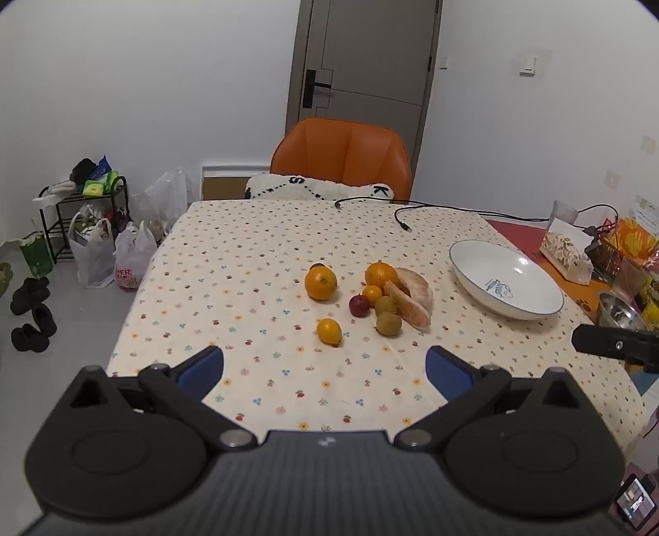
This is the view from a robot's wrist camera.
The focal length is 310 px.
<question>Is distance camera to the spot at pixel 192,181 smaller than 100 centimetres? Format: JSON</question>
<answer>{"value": false}</answer>
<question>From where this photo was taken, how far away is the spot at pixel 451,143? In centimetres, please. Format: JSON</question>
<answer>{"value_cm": 153.5}</answer>
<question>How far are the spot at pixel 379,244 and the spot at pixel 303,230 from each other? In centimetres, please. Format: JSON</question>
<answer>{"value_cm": 13.6}</answer>
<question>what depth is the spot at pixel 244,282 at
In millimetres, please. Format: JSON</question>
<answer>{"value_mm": 383}</answer>
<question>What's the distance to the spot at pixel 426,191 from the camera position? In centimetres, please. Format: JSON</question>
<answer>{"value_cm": 184.4}</answer>
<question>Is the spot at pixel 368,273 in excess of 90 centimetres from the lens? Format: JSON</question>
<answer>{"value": false}</answer>
